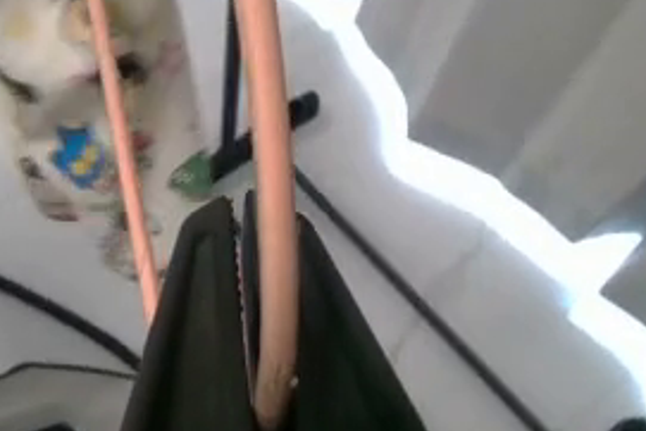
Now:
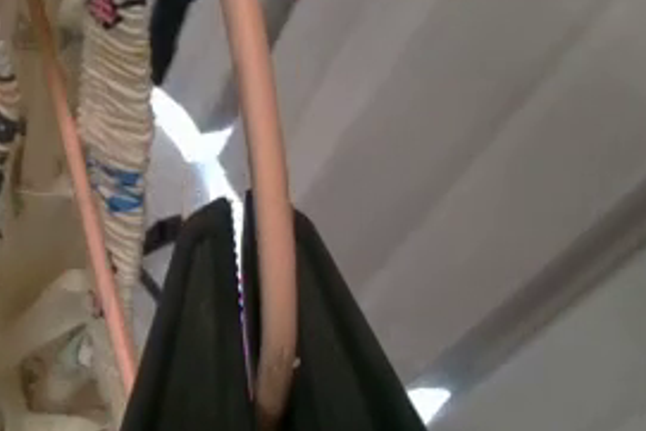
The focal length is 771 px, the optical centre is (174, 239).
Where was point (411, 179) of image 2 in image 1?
[561, 17]
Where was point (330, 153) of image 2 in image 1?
[468, 0]
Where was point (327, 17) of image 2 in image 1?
out of view
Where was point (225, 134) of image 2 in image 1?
out of view
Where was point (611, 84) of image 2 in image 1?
out of view
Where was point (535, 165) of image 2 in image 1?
out of view
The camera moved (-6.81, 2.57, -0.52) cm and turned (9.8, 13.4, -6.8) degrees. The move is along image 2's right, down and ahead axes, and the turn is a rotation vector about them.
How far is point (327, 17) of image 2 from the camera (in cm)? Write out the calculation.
In image 1: out of view, so can't triangulate
Estimated depth ≈ 114.4 cm
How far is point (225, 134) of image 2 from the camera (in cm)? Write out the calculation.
In image 1: out of view, so can't triangulate
Estimated depth ≈ 144.6 cm
